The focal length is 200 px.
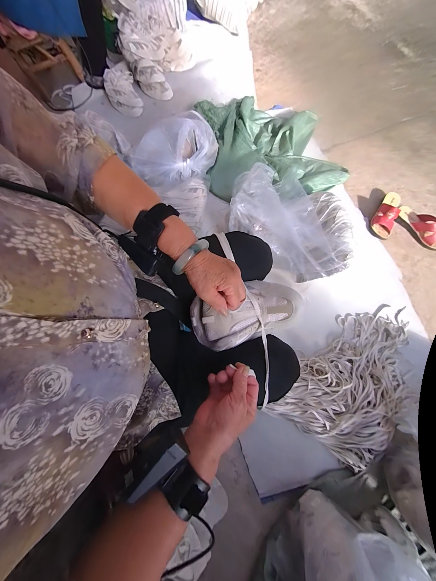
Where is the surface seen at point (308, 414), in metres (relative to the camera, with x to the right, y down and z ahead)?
(0.300, 0.410, 0.664)

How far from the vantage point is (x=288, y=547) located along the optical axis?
0.620 m

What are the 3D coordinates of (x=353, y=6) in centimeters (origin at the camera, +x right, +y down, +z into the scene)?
(91.6, -192.8, 135.9)

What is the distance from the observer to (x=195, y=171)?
0.873 metres

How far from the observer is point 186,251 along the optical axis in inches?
10.65

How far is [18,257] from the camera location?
126 millimetres

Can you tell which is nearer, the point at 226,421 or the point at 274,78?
the point at 226,421

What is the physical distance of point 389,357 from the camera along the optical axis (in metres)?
0.742

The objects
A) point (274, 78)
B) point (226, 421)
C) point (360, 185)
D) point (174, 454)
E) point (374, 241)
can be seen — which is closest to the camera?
point (174, 454)

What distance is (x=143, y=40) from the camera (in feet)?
3.362

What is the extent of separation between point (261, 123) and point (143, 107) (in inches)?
27.61

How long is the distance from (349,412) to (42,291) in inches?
33.52

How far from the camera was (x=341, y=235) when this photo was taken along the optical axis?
2.346 feet

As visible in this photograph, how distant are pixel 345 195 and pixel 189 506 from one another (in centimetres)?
116.8

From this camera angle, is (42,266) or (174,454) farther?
(174,454)

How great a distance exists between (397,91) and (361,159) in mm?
567

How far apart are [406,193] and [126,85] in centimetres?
152.0

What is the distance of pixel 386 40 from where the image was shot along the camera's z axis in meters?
1.281

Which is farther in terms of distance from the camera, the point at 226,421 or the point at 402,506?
the point at 402,506

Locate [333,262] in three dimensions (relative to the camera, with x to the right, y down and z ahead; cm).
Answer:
(39.9, -9.5, 69.3)

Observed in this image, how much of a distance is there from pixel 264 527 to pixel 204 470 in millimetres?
739

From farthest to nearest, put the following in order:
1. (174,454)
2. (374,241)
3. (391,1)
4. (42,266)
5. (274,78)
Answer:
(391,1) → (274,78) → (374,241) → (174,454) → (42,266)

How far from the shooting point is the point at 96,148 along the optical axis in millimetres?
237
